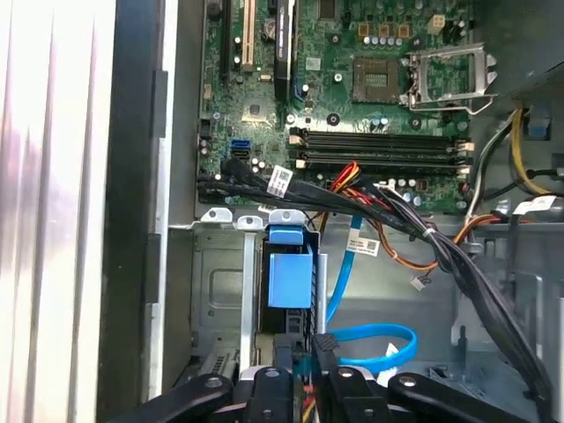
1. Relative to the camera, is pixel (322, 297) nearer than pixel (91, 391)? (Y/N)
Y
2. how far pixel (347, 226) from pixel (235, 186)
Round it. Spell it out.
Twelve centimetres
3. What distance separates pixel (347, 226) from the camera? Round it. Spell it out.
Thirty-two centimetres
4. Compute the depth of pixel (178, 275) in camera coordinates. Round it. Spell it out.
Twenty-seven centimetres
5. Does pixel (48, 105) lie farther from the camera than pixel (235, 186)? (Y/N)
Y
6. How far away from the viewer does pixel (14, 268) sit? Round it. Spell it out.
Thirty-three centimetres
